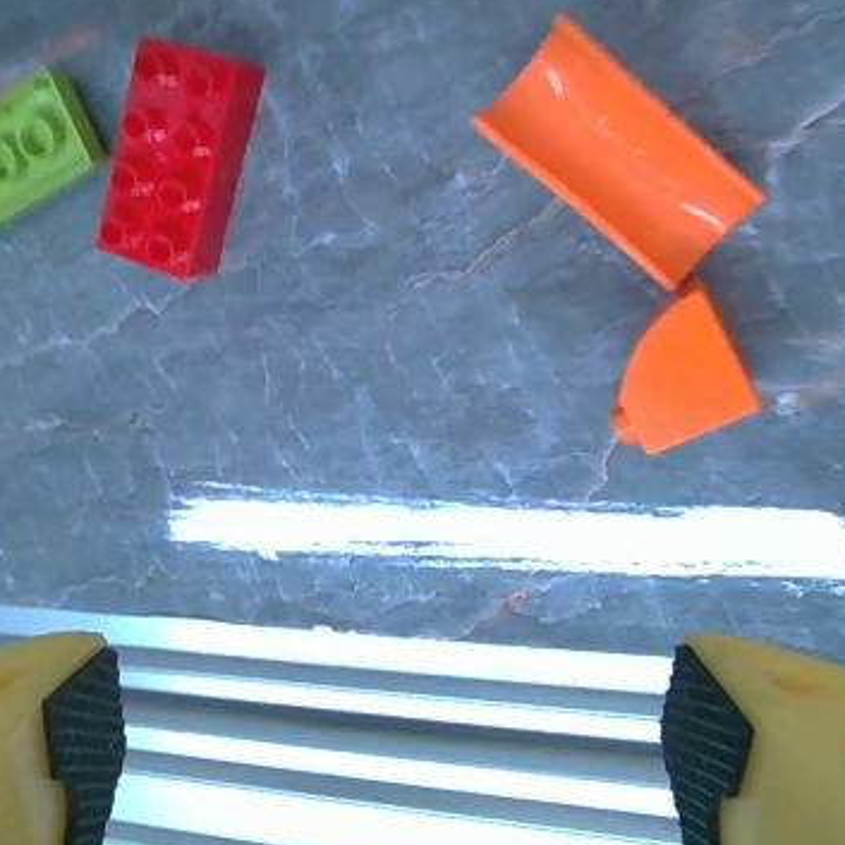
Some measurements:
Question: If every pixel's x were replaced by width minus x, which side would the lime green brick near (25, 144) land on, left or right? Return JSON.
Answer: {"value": "right"}

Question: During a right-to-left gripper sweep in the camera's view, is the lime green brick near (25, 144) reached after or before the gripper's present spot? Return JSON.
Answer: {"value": "after"}

